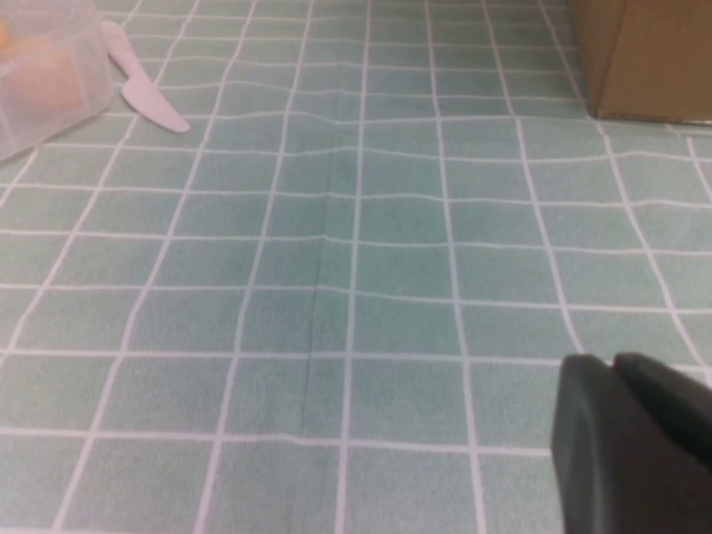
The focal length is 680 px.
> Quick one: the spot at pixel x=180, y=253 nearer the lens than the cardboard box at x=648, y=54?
yes
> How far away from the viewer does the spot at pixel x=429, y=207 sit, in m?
around 0.361 m
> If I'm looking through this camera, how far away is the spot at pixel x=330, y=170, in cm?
around 39.0 cm
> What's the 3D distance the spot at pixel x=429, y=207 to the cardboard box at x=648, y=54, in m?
around 0.162 m
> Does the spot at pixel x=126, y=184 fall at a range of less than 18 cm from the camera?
no
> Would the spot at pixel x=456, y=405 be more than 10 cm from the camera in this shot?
yes
